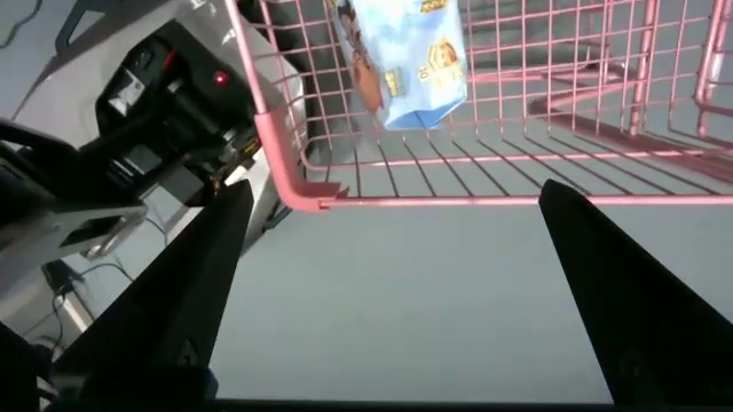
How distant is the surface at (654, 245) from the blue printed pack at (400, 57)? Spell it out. forty-six inches
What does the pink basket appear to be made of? The basket appears to be made of coated metal wire.
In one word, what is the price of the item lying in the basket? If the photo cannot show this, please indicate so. Unknown
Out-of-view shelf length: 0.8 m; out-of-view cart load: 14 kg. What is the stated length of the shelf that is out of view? The stated length of the shelf is 0.8 m.
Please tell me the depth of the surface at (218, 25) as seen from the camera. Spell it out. twenty-eight inches
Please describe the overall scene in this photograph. Two dark gripper fingers extend into view from the lower corners, above a plain grey surface. Beyond them is a pink wire basket holding a light blue printed package. On the left there is black and pale equipment with a small red light and some cables.
